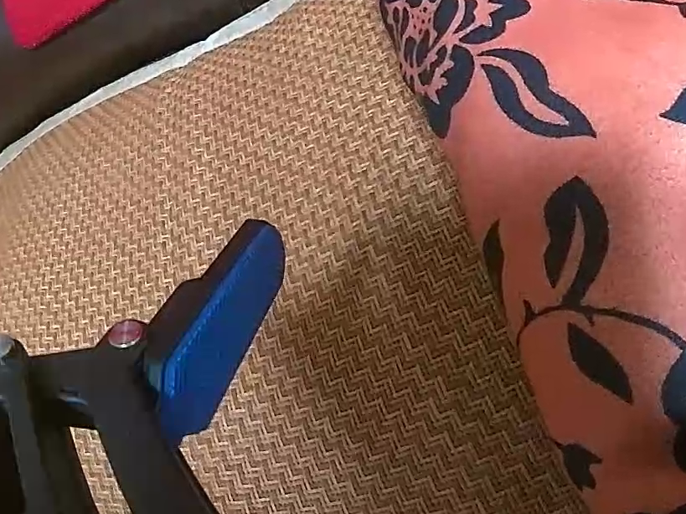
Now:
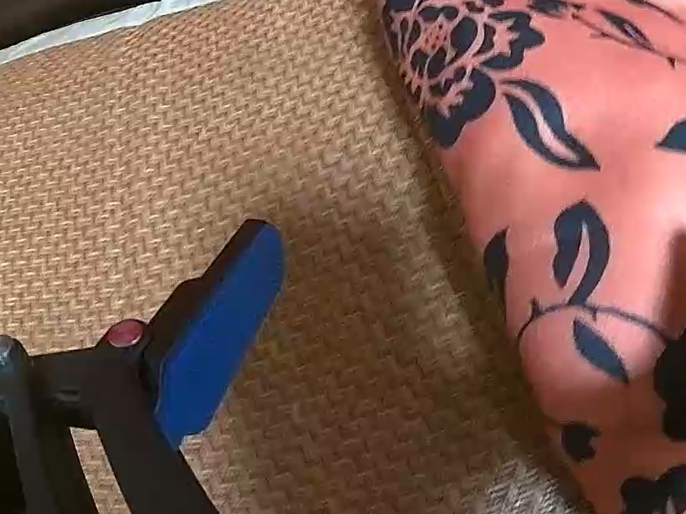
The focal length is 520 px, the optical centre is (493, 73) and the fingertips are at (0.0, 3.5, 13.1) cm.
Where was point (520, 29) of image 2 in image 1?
out of view
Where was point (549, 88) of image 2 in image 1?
[533, 55]
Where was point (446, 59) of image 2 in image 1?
[430, 41]
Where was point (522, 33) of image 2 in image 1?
[505, 3]
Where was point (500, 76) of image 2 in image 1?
[479, 49]
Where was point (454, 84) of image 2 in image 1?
[437, 67]
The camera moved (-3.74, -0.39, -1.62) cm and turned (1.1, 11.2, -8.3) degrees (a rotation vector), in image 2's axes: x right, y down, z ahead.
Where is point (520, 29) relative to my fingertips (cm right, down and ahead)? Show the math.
Match in image 1: out of view, so can't triangulate
Depth by eye ≈ 17.6 cm
Right of the camera = (x - centre x) * depth / focal length = (520 - 493) * 17.6 / 520 = 0.9 cm
Down from the camera = (y - centre y) * depth / focal length = (29 - 73) * 17.6 / 520 = -1.5 cm
From the fingertips = (right, down, depth) - fingertips = (0.9, -1.5, 17.6) - (0.0, 3.5, 13.1) = (0.9, -5.0, 4.5) cm
Between the fingers? no
